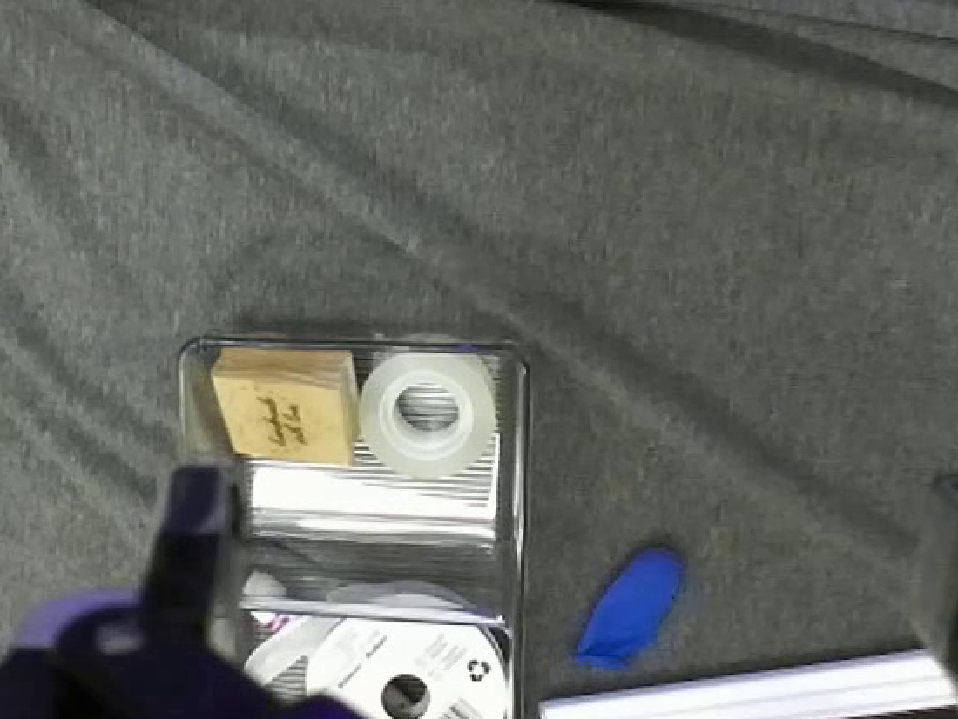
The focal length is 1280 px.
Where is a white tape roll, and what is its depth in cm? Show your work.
Pixel: (425, 451)
Endpoints: (361, 416), (495, 416)
Size in the image = 495 - 361 = 134 px
Actual size ≈ 5.3 cm
Distance from the camera = focal length · actual size / size in the image = 1280 · 5.3 / 134 = 50.6 cm
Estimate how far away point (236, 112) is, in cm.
49.8
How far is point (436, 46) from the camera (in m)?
0.479
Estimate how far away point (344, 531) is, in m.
0.539
